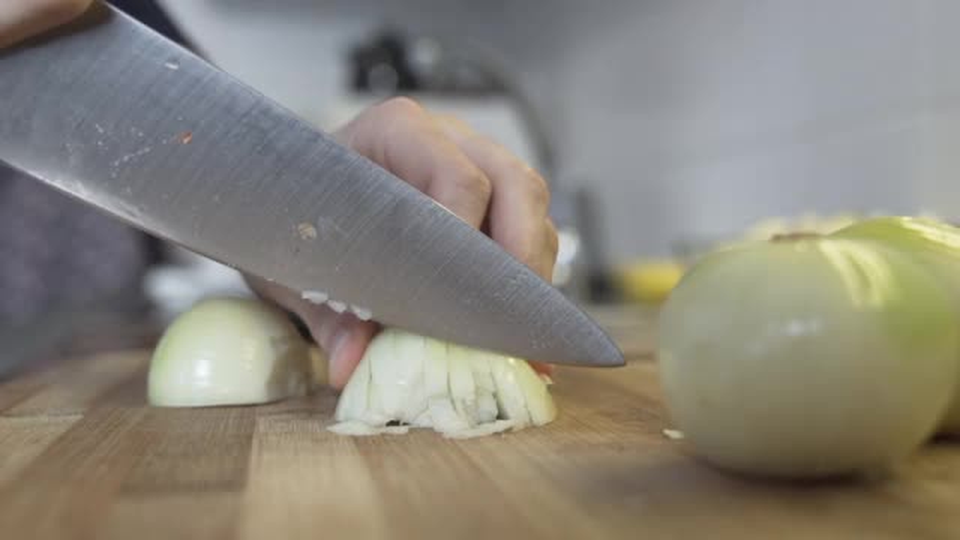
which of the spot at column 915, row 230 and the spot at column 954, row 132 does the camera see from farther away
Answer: the spot at column 954, row 132
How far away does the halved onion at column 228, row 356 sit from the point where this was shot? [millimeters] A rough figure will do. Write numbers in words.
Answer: six hundred fifty-six millimetres
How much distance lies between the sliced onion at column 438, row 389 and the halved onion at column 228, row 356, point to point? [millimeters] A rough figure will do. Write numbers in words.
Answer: ninety-six millimetres
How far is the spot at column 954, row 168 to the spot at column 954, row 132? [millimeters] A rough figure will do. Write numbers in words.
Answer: twenty millimetres
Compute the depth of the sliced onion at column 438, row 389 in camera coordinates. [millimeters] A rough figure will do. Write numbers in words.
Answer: six hundred seven millimetres
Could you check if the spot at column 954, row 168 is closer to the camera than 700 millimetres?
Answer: no
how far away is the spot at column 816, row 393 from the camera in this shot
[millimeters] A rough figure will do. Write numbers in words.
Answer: five hundred millimetres
